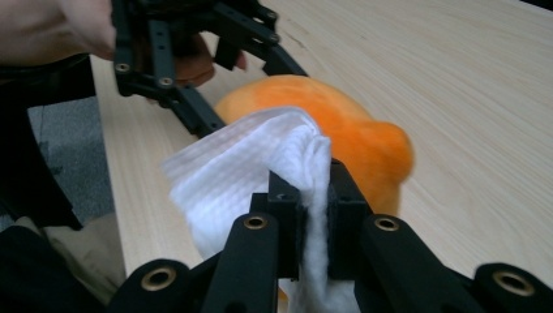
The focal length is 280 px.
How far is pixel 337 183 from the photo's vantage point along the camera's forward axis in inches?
3.27

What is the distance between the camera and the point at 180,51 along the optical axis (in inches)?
8.28

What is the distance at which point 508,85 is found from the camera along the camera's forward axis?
296mm

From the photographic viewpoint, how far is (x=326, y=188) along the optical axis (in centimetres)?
8.5

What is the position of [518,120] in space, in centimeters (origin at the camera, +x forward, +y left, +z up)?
(26.3, -22.8, 3.4)

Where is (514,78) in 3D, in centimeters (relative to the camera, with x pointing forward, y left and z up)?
(30.3, -25.7, 8.5)

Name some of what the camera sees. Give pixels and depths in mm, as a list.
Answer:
- white wipe [252, 170]: 99 mm
- orange plush toy [339, 123]: 112 mm

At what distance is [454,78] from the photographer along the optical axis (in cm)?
31.0

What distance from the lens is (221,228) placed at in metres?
0.096

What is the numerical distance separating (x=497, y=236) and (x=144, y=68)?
25.6 cm

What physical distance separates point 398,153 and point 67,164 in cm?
145.7

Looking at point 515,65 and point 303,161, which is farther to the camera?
point 515,65

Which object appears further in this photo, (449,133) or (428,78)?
(428,78)

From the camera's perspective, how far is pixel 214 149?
0.107 m

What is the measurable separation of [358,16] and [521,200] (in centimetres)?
32.7

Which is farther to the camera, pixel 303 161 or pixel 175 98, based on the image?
pixel 175 98

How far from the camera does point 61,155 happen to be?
1.250 metres

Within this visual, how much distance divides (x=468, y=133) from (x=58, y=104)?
184.3 cm
